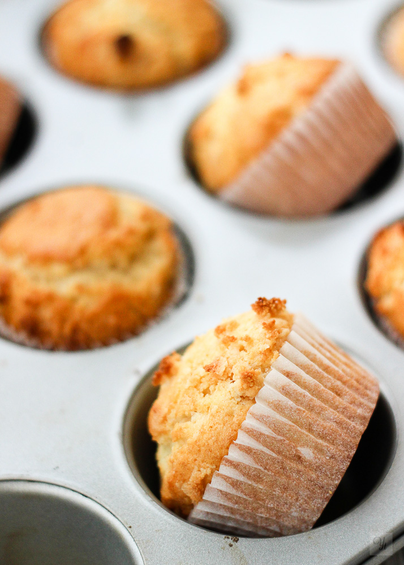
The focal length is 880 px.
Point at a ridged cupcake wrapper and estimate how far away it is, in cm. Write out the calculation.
Location: (292, 441)
Opposite edges: (239, 533), (343, 351)
Size in pixels = √((343 - 239)² + (533 - 351)²) = 210 px
Actual size ≈ 5.3 cm
Distance from the camera = focal length × actual size / size in pixels = 880 × 5.3 / 210 = 22.2 cm
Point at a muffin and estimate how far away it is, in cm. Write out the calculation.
Location: (258, 423)
Opposite edges: (196, 521), (316, 330)
Size in pixels = √((316 - 196)² + (521 - 330)²) = 226 px
Actual size ≈ 5.7 cm
Distance from the camera = focal length × actual size / size in pixels = 880 × 5.7 / 226 = 22.2 cm
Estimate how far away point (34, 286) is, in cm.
28.1
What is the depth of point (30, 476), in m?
0.24
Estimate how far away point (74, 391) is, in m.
0.26
